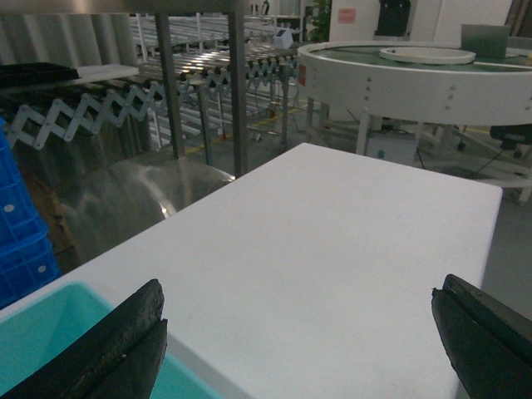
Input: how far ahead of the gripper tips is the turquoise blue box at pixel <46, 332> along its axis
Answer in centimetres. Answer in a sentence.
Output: The forward offset of the turquoise blue box at pixel <46, 332> from the gripper's fingertips along the approach axis is 13.7 centimetres.
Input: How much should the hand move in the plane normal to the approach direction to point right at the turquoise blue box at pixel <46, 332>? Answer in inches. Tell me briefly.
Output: Go 8.7 inches to the left and 7.5 inches down.
